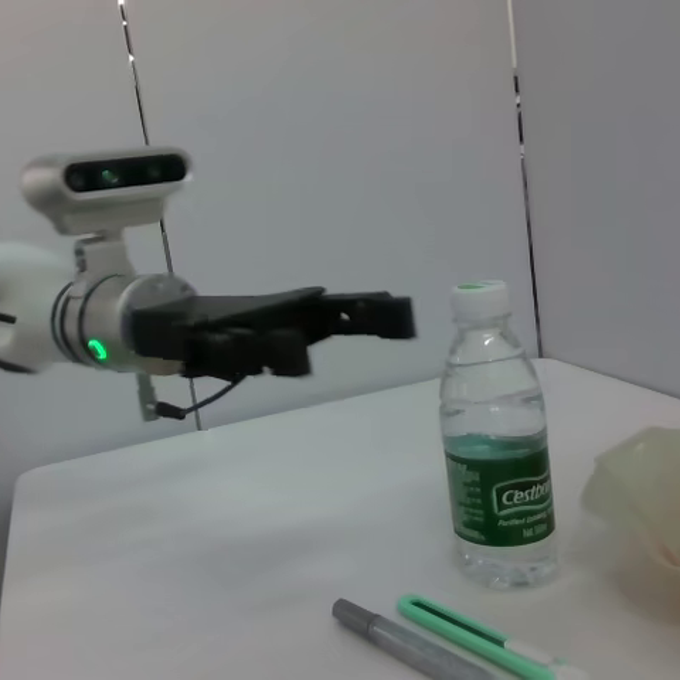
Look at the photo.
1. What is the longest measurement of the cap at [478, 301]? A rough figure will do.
That's around 3 cm.
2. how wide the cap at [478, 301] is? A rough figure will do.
About 2 cm, judging by the image.
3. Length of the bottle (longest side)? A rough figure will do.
18 cm or so.
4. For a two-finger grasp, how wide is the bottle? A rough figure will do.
Just about 6 cm.
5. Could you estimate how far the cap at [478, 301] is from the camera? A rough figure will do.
48 cm from the camera.
